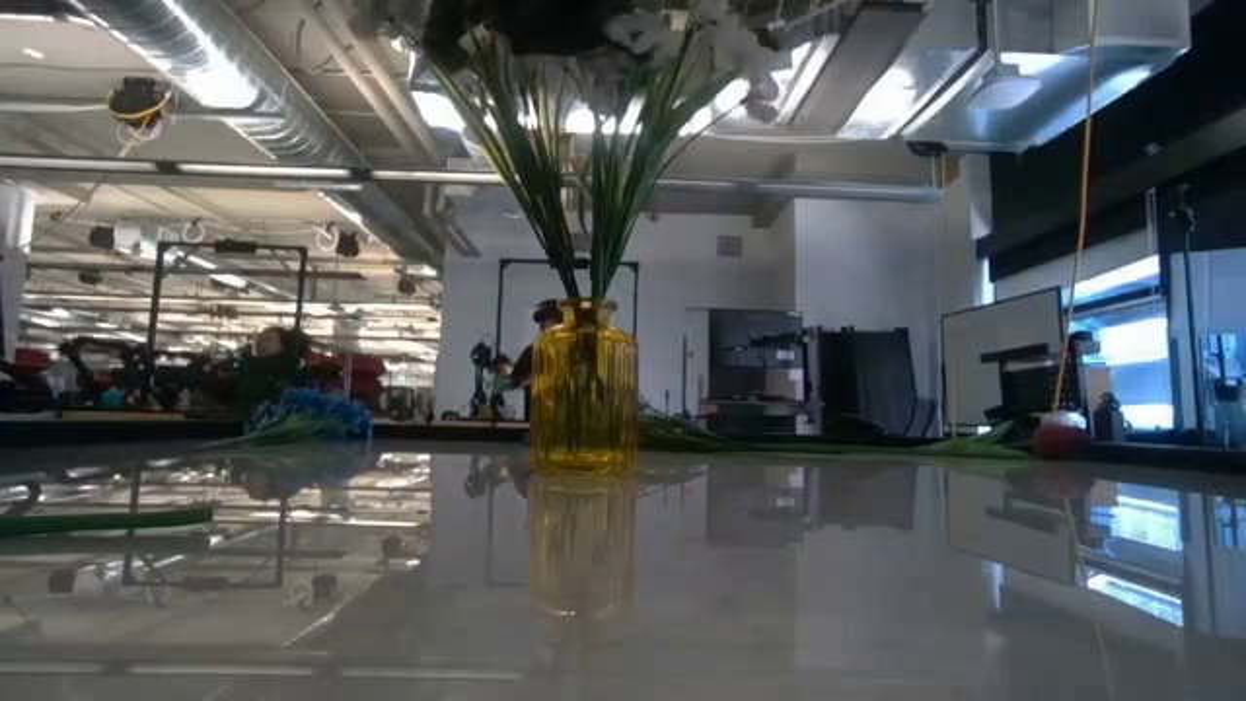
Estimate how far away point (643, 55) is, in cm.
37.3
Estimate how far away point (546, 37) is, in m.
0.339
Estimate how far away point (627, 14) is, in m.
0.351
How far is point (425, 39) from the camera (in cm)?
36.6
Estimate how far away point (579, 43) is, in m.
0.352
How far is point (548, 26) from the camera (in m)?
0.340
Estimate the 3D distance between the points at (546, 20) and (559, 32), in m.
0.009
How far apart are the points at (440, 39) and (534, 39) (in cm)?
5.8
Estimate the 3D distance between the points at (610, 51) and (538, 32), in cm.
4.5
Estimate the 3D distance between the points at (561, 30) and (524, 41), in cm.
2.1
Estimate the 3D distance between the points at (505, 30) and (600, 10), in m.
0.066
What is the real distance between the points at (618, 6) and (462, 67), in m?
0.097
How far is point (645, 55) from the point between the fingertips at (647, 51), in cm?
1.1
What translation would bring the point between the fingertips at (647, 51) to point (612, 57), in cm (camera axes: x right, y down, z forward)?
-2.1, 0.9, -1.2
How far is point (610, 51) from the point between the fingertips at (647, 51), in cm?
2.9
